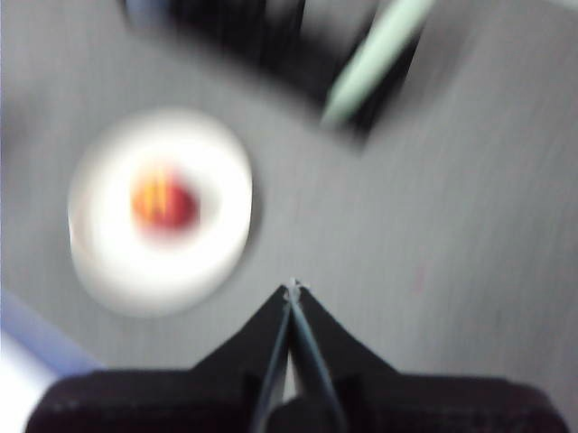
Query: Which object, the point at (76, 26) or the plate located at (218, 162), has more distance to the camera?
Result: the point at (76, 26)
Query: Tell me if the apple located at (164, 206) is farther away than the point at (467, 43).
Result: no
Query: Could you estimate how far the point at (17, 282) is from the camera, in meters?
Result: around 0.44 m
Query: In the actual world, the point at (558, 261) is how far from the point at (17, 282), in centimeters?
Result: around 60 cm
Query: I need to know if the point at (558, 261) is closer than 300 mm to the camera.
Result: no
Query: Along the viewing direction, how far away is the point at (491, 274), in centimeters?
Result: around 45 cm
